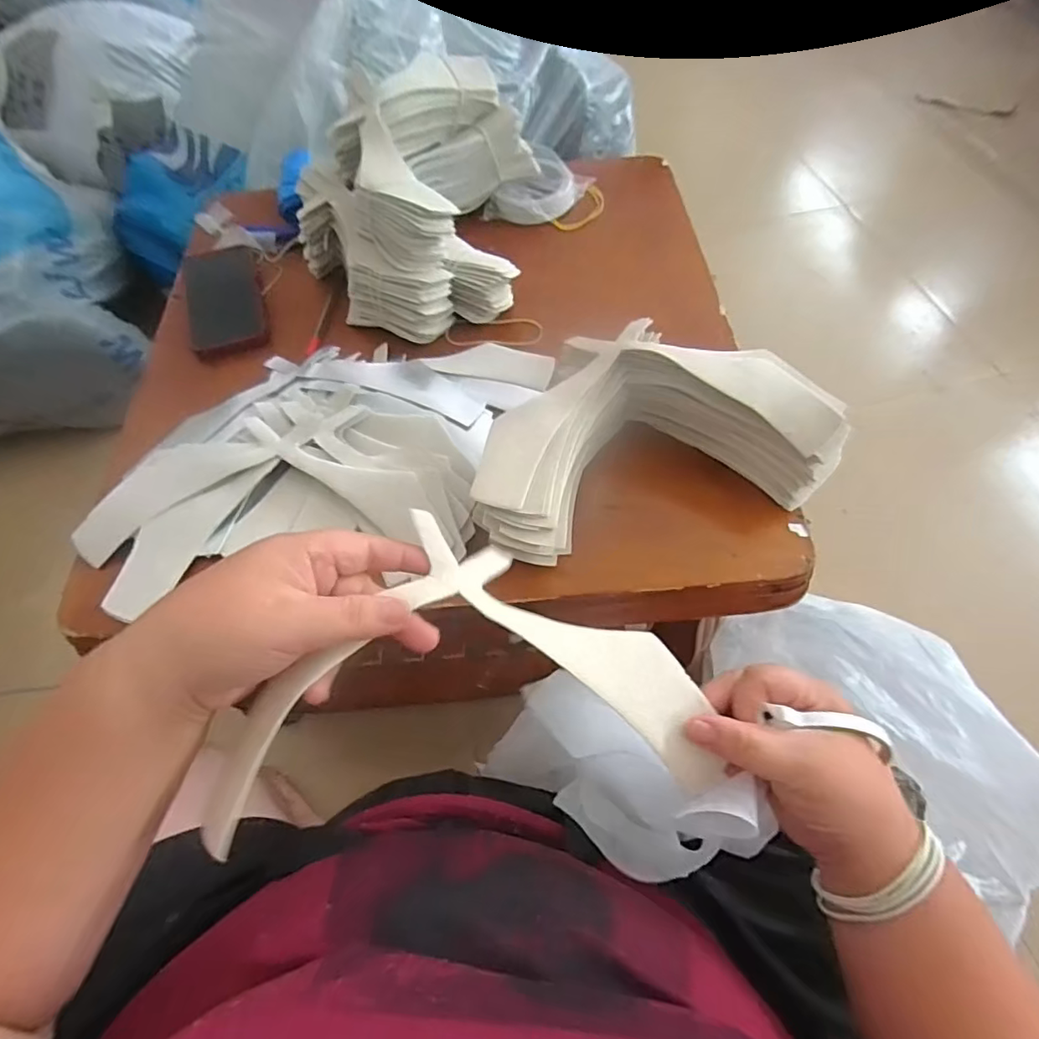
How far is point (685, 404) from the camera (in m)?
0.42
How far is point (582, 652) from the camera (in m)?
0.27
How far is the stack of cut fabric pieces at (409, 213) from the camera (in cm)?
59.4
